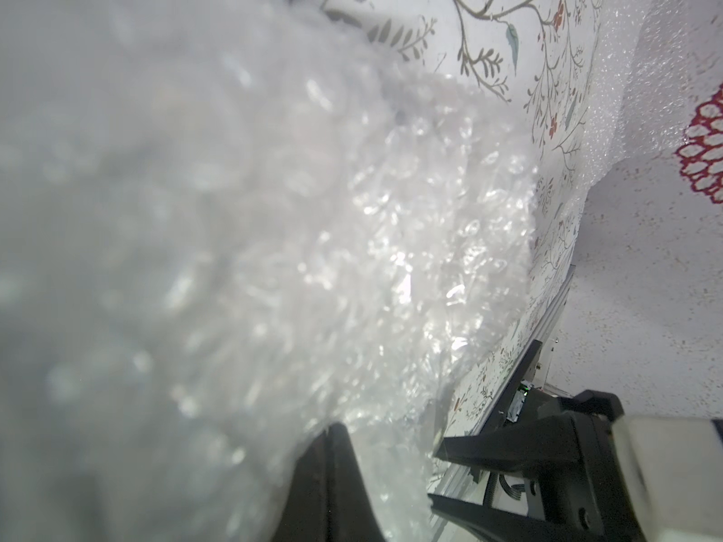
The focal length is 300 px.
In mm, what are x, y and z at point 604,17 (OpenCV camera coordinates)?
(217, -213, 285)

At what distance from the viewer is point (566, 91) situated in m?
0.263

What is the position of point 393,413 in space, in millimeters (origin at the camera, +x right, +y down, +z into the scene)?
(12, 52, 119)

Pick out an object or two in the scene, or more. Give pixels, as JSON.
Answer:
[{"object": "bubble wrap", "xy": [344, 234]}]

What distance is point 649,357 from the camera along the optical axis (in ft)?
1.875

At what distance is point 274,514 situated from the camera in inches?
2.95

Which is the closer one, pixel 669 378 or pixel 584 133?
pixel 584 133

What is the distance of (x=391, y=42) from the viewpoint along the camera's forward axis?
0.099 meters

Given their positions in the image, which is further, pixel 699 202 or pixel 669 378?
pixel 669 378

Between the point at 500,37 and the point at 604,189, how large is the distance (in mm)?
464

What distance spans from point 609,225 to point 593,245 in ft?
0.129

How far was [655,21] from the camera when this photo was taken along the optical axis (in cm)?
38.4

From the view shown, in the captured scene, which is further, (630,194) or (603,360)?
(603,360)

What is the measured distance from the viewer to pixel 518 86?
193 millimetres

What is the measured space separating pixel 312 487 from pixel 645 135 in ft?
1.941

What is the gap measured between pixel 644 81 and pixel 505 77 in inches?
15.33

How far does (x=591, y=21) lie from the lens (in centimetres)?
26.3

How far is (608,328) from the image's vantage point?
0.595m
